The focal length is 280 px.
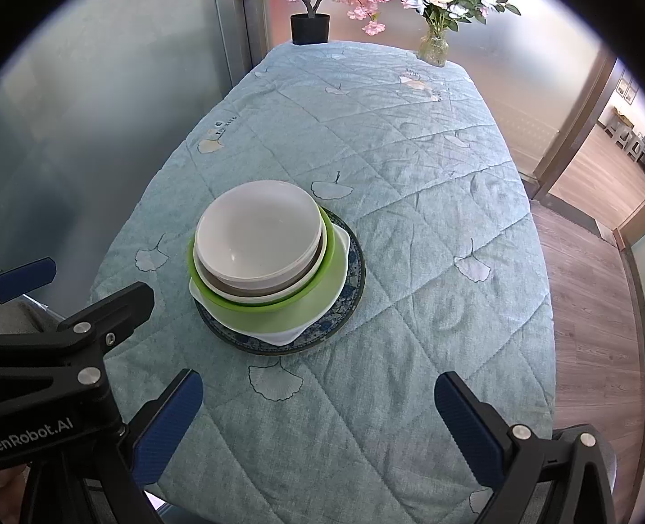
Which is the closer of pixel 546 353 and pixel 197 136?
pixel 546 353

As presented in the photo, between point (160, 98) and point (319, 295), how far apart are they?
922 mm

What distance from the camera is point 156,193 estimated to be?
1.107 feet

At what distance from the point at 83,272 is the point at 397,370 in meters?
0.882

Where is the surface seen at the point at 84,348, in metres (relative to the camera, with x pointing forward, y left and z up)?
(0.059, 0.075, -0.025)

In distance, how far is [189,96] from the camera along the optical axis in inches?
31.62

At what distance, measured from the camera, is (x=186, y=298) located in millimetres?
260

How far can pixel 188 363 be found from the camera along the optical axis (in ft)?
0.746

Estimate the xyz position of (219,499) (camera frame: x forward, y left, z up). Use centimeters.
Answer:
(16.3, 9.1, -20.5)

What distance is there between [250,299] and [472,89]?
2.508 ft

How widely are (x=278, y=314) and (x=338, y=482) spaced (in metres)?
0.154

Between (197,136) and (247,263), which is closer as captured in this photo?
(247,263)

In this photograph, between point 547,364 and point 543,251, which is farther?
point 543,251

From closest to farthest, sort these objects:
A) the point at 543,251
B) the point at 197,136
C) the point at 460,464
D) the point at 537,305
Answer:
the point at 460,464 < the point at 537,305 < the point at 197,136 < the point at 543,251

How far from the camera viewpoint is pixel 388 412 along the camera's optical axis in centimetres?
21.0

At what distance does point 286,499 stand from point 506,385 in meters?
0.238

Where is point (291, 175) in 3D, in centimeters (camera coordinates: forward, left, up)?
(34.8, 4.0, 11.4)

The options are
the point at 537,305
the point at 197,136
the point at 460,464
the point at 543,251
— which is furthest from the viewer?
the point at 543,251

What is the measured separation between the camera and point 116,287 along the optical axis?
0.864 ft

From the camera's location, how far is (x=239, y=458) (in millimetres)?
186

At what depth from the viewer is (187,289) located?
0.265 metres

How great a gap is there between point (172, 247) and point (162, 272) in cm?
3.3

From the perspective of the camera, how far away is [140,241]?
29.6 cm
